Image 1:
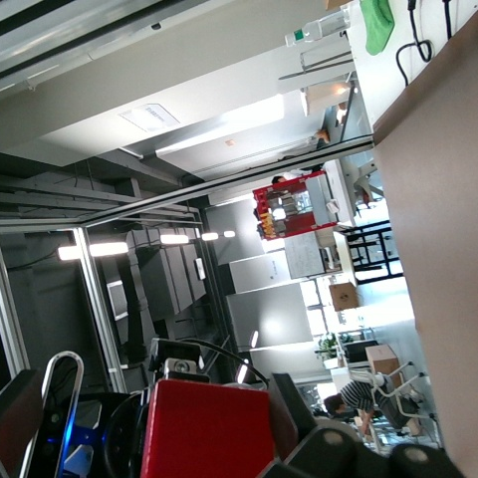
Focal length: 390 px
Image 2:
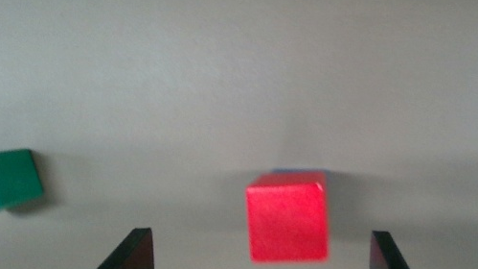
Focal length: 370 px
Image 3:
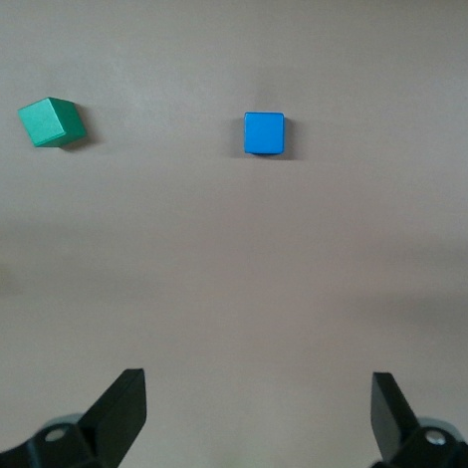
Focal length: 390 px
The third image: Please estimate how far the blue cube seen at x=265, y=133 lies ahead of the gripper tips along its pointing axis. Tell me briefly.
Around 33.3 centimeters to go.
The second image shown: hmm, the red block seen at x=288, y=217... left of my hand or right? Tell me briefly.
Right.
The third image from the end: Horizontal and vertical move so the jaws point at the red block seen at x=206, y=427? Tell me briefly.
2.3 centimeters to the right and 4.4 centimeters down, roughly.
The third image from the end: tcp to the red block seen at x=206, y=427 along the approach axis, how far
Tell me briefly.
About 3.6 centimeters.
